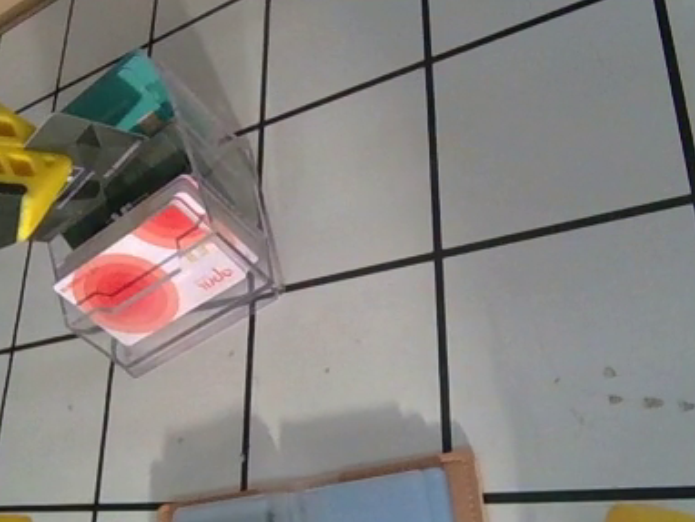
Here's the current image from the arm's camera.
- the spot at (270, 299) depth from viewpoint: 35 cm
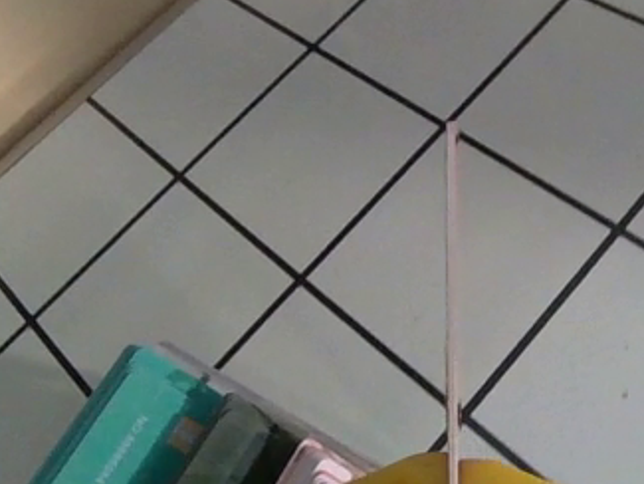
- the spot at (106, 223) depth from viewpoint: 42 cm
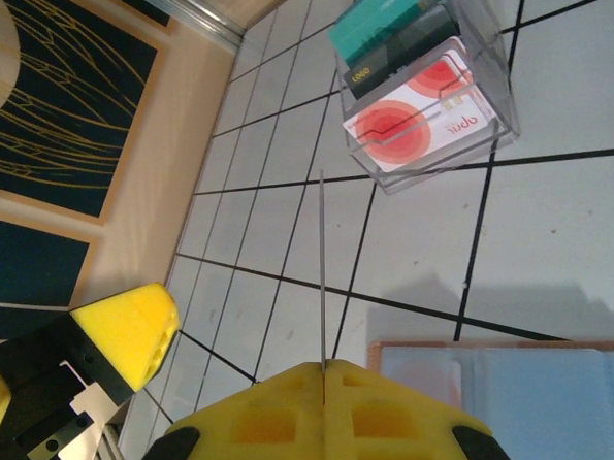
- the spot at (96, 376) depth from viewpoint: 23 cm
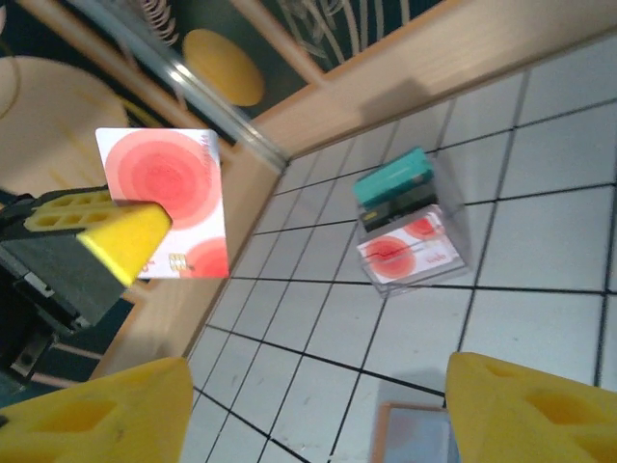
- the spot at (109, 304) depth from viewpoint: 19 cm
